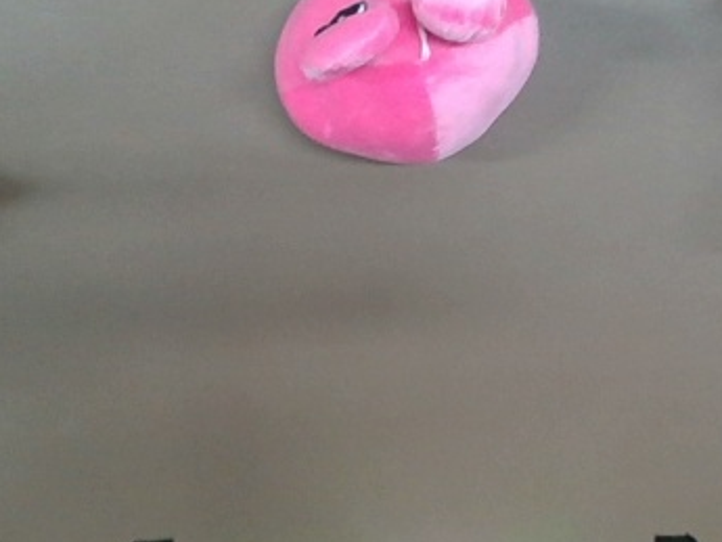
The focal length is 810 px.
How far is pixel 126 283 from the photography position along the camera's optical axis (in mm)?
741

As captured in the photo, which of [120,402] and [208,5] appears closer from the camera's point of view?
[208,5]

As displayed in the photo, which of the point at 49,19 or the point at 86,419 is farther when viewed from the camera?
the point at 86,419

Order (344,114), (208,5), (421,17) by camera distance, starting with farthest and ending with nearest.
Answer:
(208,5) > (344,114) > (421,17)

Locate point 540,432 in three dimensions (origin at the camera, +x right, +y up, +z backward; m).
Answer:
(0.166, -0.148, -0.732)

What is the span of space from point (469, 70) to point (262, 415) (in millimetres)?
394

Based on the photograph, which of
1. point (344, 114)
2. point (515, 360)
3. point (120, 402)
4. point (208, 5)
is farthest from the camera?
point (120, 402)

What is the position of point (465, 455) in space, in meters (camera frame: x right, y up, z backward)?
(0.098, -0.171, -0.748)

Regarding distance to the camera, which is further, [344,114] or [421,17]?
[344,114]

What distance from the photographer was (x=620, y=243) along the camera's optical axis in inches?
26.46

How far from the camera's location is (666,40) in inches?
24.39

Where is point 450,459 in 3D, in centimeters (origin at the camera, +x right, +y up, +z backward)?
(8.5, -17.5, -75.2)

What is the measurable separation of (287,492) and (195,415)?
11.3 cm

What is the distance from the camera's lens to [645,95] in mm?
634

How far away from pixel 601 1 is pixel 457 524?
49.0cm

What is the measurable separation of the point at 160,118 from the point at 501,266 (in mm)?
311

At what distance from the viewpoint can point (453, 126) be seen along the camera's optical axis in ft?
1.792

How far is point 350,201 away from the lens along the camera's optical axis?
0.693 meters

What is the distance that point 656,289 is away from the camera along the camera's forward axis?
2.228 feet

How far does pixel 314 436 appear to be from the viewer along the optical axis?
76.2 centimetres

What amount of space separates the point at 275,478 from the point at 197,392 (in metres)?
0.109

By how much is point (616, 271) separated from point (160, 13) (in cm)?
43.2

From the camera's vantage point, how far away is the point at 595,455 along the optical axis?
0.732 meters
